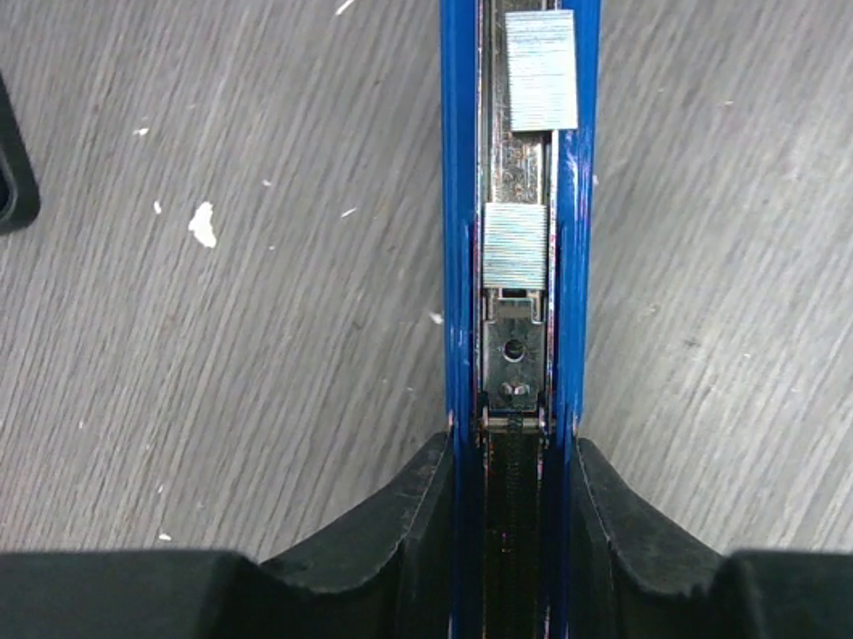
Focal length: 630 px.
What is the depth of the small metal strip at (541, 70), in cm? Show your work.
Real size ≈ 1.2 cm
Opposite edges: (509, 72), (575, 69)
Size in the image = √((575 - 509)² + (72 - 69)²) = 66 px
Distance from the camera = focal length × real size / size in the image = 630 × 1.2 / 66 = 11.5 cm
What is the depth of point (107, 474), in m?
0.17
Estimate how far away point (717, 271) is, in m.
0.15
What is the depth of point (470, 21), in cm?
12.4
